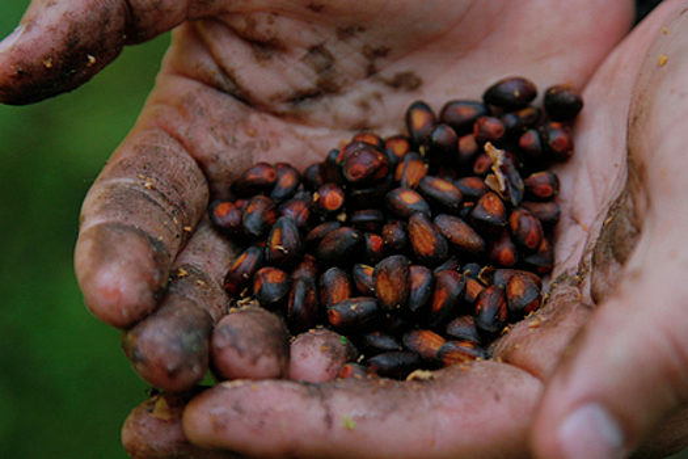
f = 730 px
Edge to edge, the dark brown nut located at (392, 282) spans 0.008 m.
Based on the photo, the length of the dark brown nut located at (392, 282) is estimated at 0.013 m.
